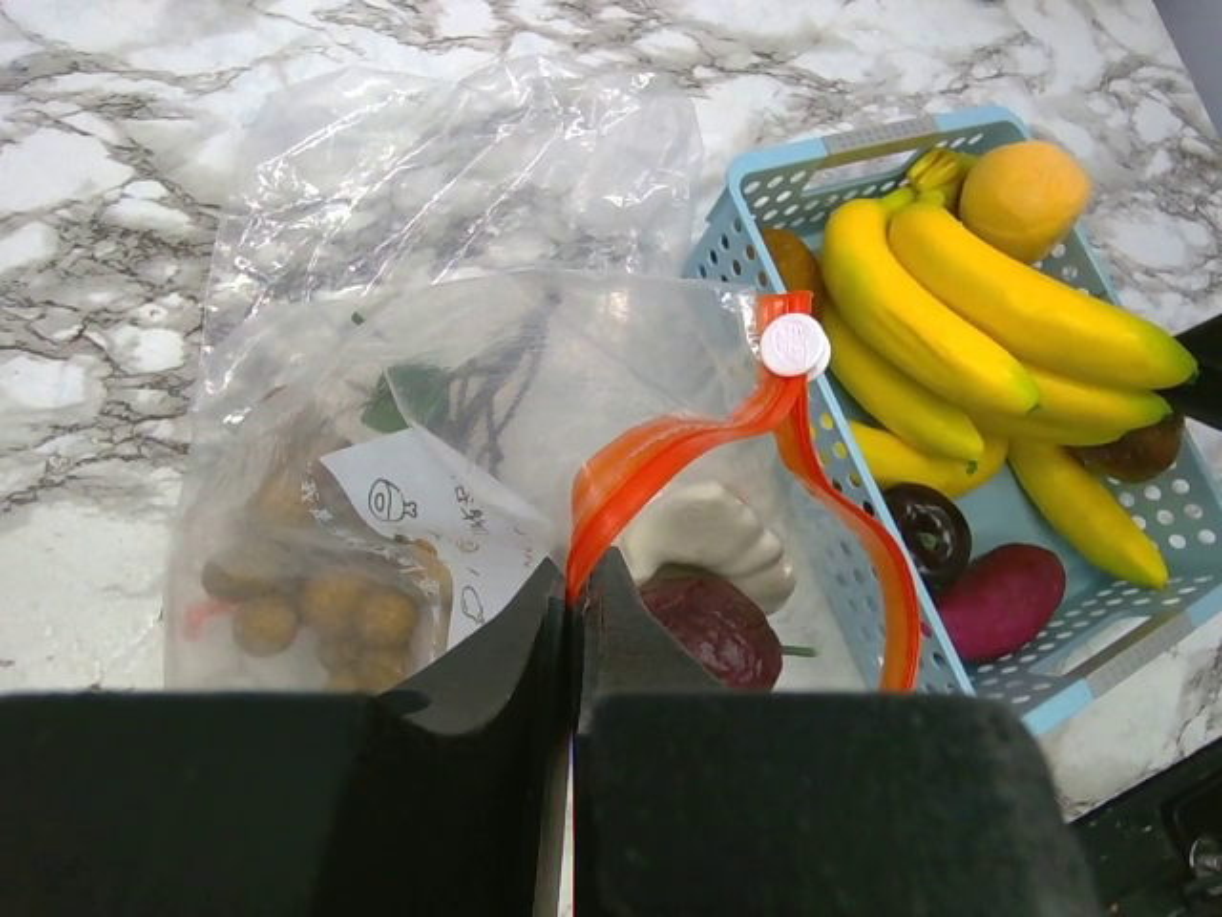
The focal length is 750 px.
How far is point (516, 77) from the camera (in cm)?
42.8
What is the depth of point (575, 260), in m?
0.408
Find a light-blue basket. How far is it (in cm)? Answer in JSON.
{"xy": [841, 155], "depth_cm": 37.8}
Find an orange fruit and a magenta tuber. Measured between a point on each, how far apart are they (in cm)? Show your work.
Orange fruit: pixel (1022, 191), depth ≈ 37.8 cm
Magenta tuber: pixel (1003, 598), depth ≈ 38.2 cm
Gap across the image ≈ 20.8 cm
Depth gap = 38.2 - 37.8 = 0.4 cm
Distance = √(gap across the image² + depth gap²) = √(20.8² + 0.4²) = 20.8 cm
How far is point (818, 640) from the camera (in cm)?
39.4
